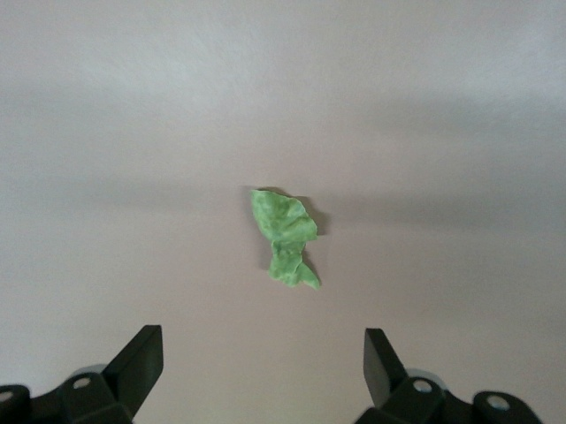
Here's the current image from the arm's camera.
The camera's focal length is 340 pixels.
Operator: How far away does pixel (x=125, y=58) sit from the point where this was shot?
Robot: The depth is 37.0 centimeters.
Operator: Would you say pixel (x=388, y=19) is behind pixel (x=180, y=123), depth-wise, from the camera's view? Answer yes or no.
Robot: No
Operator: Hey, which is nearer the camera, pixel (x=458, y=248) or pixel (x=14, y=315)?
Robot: Pixel (x=458, y=248) is closer.
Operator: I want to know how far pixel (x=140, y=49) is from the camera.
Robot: That's 36.5 centimeters.
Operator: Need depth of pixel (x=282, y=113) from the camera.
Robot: I'd estimate 37.3 centimeters.
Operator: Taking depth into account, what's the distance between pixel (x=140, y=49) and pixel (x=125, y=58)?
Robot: Roughly 2.1 centimeters in a straight line.
